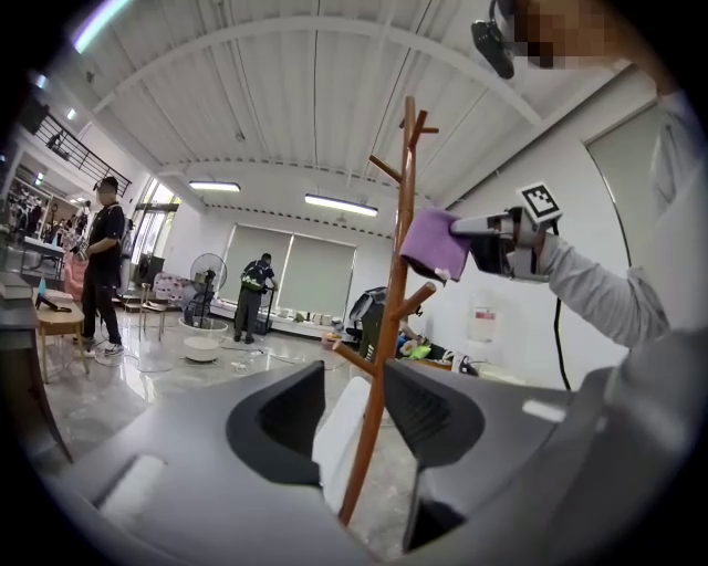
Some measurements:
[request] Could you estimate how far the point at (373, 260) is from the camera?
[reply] 14.1 feet.
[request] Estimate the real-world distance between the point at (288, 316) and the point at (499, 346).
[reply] 12.9 feet.
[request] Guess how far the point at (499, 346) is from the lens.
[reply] 3.8 feet.
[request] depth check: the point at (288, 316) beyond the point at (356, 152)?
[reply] Yes.
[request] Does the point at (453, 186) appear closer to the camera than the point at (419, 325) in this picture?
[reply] Yes.
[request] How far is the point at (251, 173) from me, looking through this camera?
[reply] 7.2 feet.
